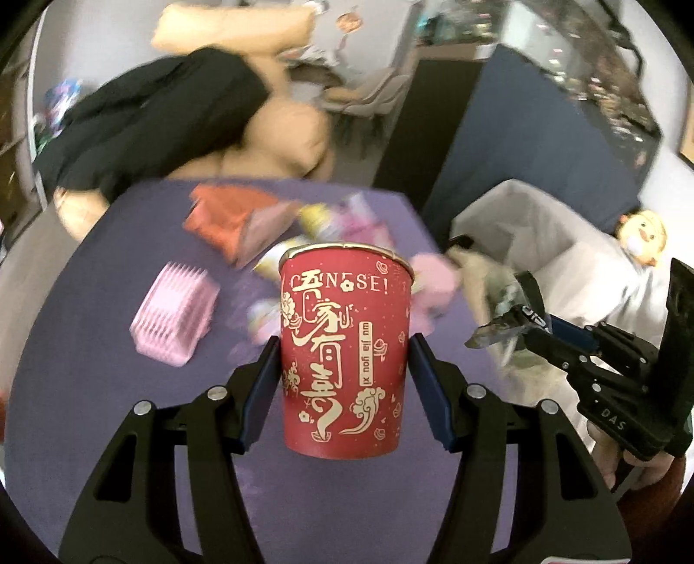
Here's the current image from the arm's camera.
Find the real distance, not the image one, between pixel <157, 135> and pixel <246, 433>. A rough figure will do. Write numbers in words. Fifty-seven centimetres.
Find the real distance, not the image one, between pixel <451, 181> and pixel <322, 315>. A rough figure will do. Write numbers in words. Fifty-three centimetres.
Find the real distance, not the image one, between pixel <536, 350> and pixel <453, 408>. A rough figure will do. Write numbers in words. Thirteen centimetres.
